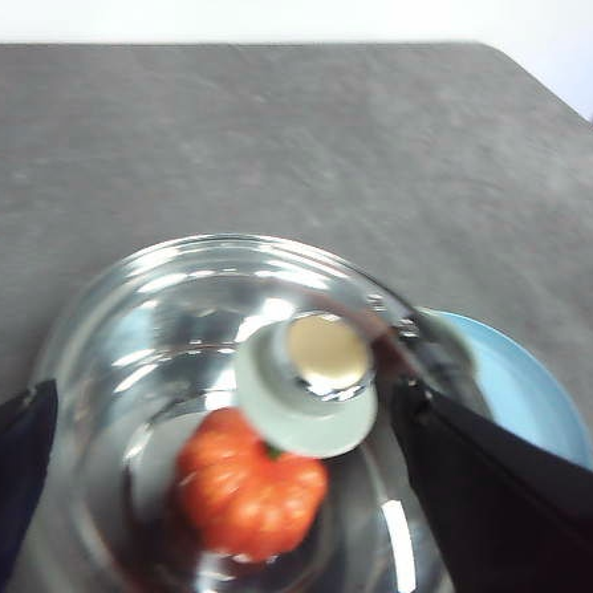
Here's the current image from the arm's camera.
Going by the picture alone, is the pumpkin up or down from the green knob? One word.
Options: down | up
down
Looking at this image, is the pumpkin narrow enough for a gripper whose fingers open to 6 inches?
Options: No | Yes
Yes
